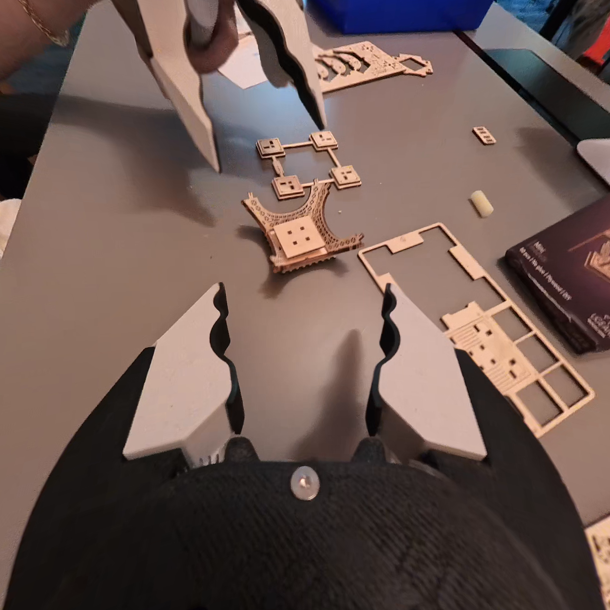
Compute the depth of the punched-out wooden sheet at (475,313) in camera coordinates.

194 mm.

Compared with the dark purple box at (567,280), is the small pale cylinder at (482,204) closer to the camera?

No.

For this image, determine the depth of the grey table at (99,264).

189 mm.

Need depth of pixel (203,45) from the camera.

200 mm.

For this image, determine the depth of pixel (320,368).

168 mm.

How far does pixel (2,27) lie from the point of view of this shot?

211 mm.

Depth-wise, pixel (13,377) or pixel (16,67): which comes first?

Pixel (13,377).

